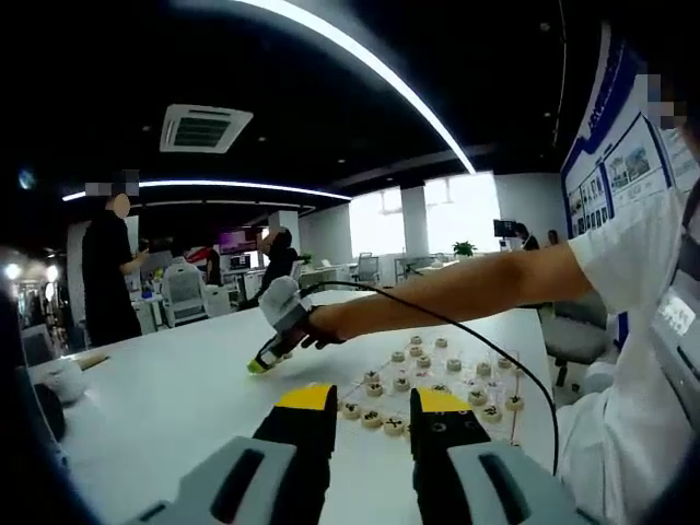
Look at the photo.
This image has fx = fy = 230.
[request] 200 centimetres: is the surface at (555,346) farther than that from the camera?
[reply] no
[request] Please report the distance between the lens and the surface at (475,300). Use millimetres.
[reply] 299 millimetres
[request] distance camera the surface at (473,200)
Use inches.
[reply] 169.4 inches
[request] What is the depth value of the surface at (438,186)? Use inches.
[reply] 185.0 inches
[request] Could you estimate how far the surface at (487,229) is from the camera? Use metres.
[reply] 4.202 metres
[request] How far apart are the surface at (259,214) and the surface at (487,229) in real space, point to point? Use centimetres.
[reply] 619.6 centimetres
